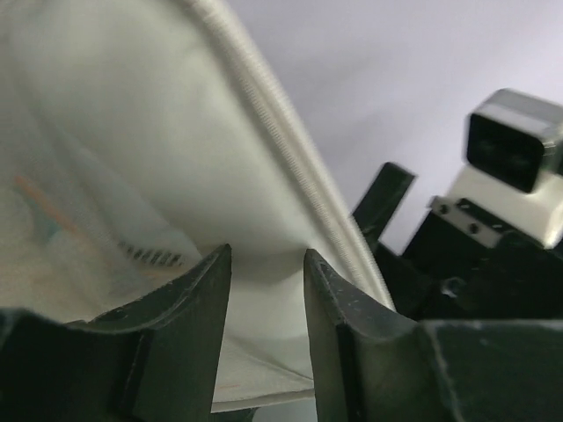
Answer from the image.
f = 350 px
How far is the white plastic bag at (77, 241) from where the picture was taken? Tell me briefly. 6.3 in from the camera.
